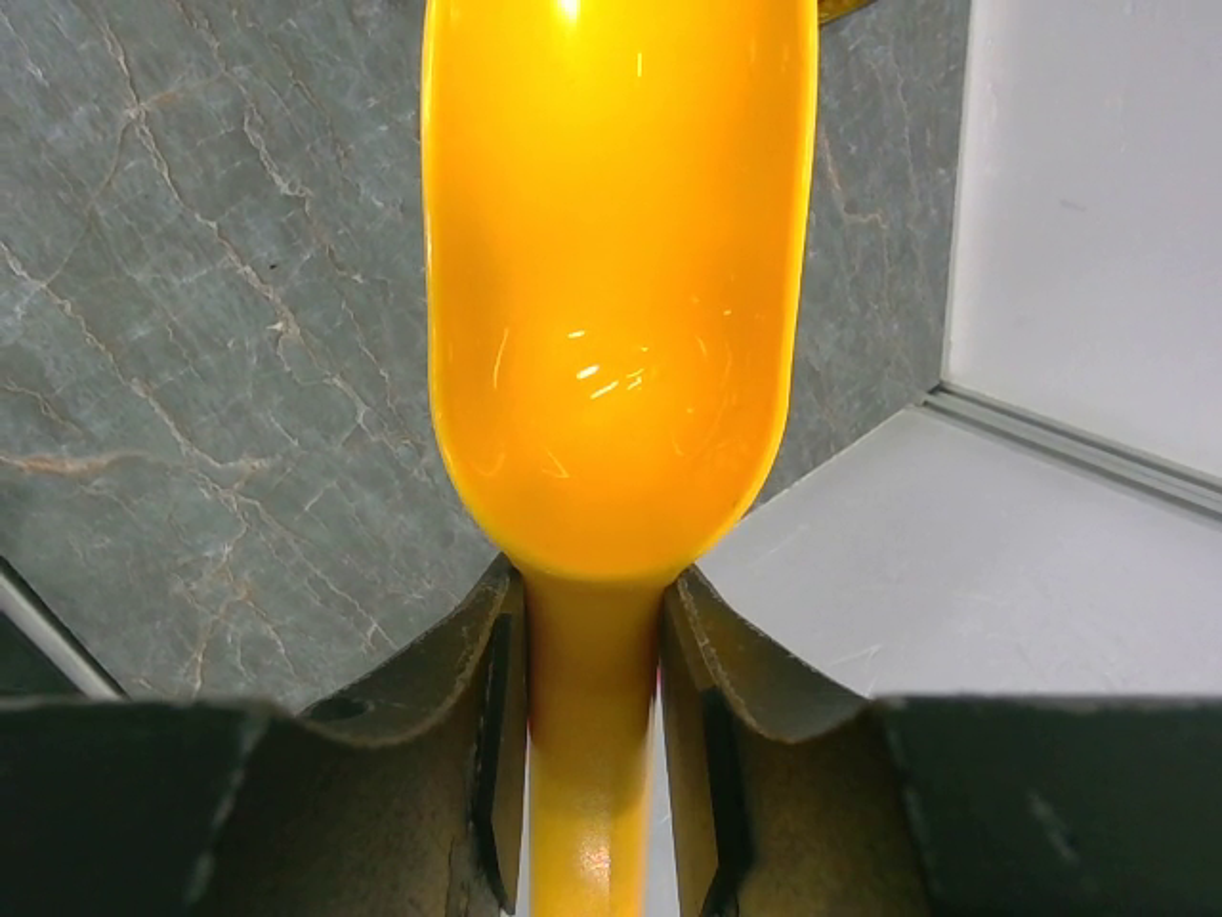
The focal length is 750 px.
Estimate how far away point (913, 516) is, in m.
0.670
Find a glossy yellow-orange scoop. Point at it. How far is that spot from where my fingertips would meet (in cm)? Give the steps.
Where the fingertips would meet: at (598, 565), depth ≈ 14.9 cm
Glossy yellow-orange scoop: at (617, 144), depth ≈ 9.9 cm
Ahead = object depth - fingertip depth = 9.9 - 14.9 = -5.0 cm
Right of the fingertips ≈ 0.3 cm
Down from the fingertips ≈ -6.3 cm
Straight-line distance = √(ahead² + right² + down²) = √((-5.0)² + 0.3² + (-6.3)²) = 8.0 cm
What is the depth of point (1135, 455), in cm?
65.0
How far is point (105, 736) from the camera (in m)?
0.033
